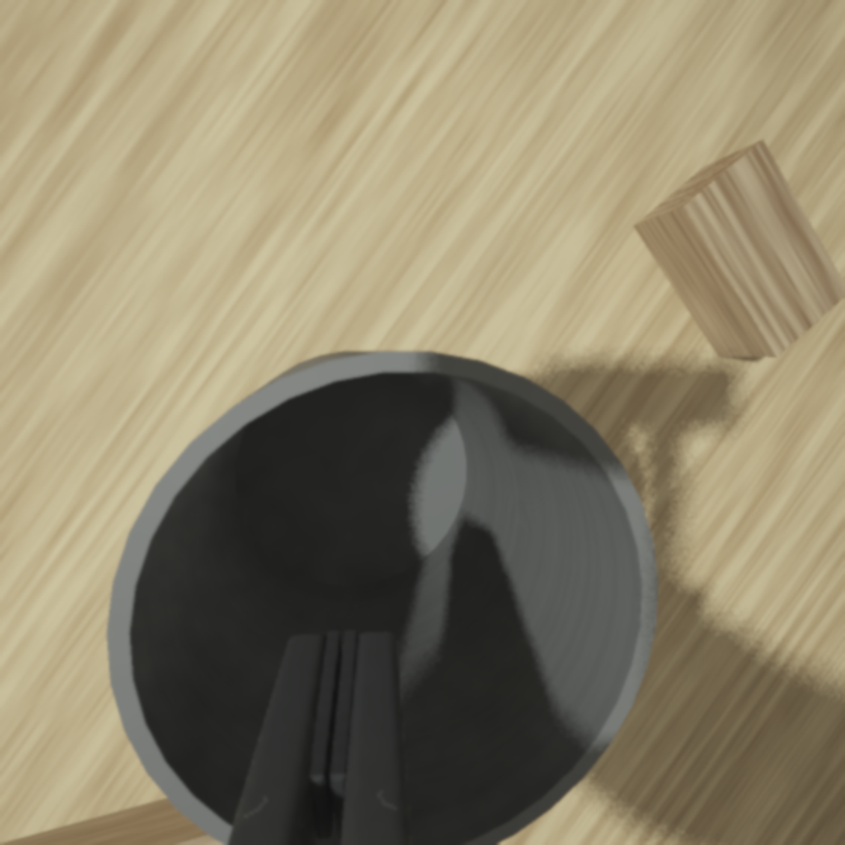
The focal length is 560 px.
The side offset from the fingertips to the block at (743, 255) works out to 12.5 cm right.
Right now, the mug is 10.7 cm from the gripper tips.
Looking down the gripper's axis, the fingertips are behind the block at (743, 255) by 11.7 cm.
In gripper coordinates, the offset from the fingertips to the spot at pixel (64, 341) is 9.5 cm left, 2.3 cm up and 10.6 cm forward.
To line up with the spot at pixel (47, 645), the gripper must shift left.
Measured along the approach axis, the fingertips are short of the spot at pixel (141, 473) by 9.5 cm.
